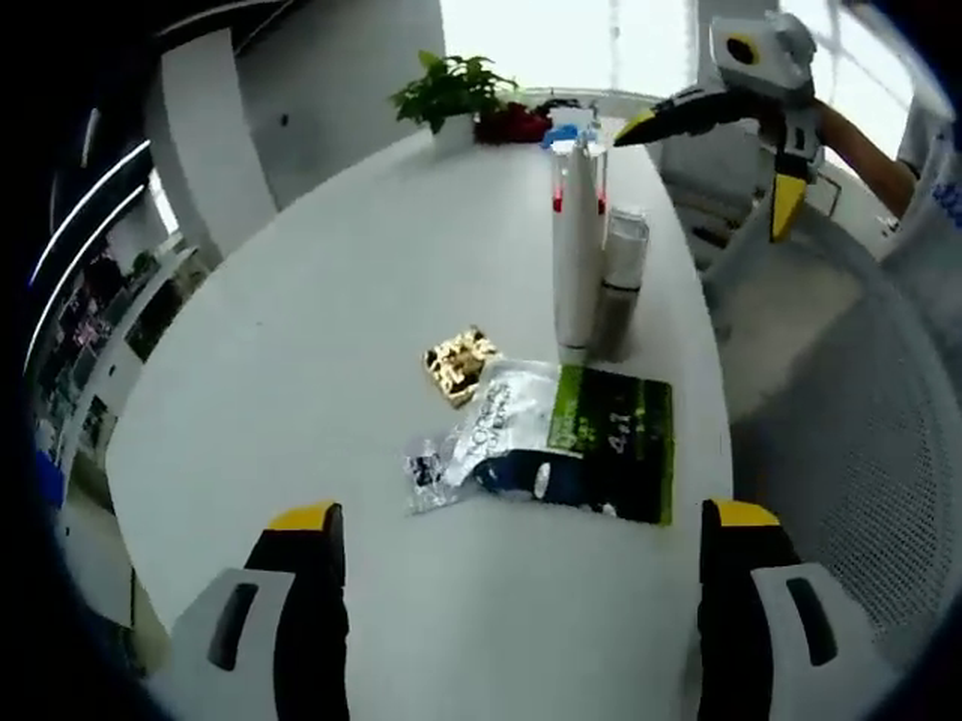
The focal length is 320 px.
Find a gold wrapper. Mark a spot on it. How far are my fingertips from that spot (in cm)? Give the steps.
Where the fingertips would meet: at (505, 493), depth: about 12.4 cm
Gold wrapper: at (456, 361), depth: about 27.7 cm
Ahead = object depth - fingertip depth = 27.7 - 12.4 = 15.3 cm
Right of the fingertips: about -4.6 cm
Down from the fingertips: about -5.9 cm
Straight-line distance = sqrt(ahead^2 + right^2 + down^2) = sqrt(15.3^2 + (-4.6)^2 + (-5.9)^2) = 17.0 cm
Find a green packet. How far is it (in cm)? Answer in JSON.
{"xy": [609, 416], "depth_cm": 22.9}
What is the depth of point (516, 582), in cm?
16.7
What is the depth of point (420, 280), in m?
0.366
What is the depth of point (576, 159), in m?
0.123
